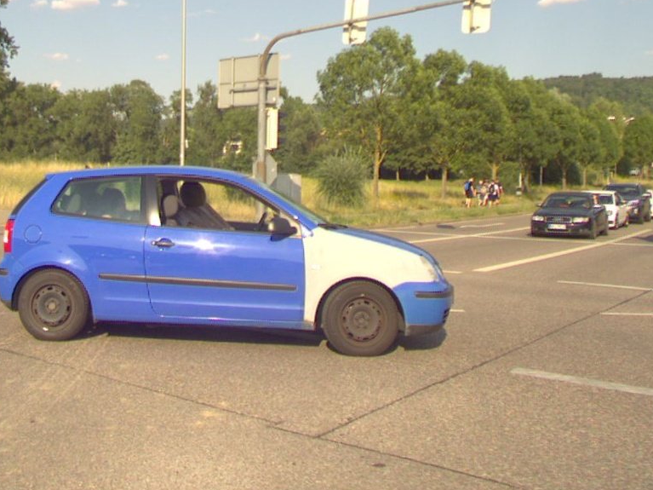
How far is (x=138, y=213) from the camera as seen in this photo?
24.5ft

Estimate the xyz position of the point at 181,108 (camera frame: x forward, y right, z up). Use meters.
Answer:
(26.37, -4.55, 4.17)

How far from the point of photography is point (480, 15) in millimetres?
21162

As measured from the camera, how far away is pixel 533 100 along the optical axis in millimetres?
62831

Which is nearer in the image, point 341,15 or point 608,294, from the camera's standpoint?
point 608,294

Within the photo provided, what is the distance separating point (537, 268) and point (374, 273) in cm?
967

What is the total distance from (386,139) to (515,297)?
110 ft

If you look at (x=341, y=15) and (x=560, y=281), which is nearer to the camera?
(x=560, y=281)

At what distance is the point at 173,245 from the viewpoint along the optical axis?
6567 mm

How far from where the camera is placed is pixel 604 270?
52.6 feet

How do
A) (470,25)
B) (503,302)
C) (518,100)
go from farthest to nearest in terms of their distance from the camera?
(518,100), (470,25), (503,302)

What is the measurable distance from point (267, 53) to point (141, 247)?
18740 millimetres

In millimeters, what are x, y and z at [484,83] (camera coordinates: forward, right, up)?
(51300, 9048, 9228)

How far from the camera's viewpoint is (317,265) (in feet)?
21.7

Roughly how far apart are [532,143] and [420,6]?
40007mm

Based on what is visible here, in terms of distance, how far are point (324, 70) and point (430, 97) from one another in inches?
203

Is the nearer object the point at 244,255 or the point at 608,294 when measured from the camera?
the point at 244,255

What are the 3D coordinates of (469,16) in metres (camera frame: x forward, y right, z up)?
(21.39, 3.47, 5.46)

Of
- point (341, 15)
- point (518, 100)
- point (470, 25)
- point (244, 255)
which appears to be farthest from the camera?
point (518, 100)

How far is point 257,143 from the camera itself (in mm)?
24667

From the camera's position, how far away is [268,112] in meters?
25.1

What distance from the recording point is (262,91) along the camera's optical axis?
24653mm

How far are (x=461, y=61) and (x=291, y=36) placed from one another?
28974mm
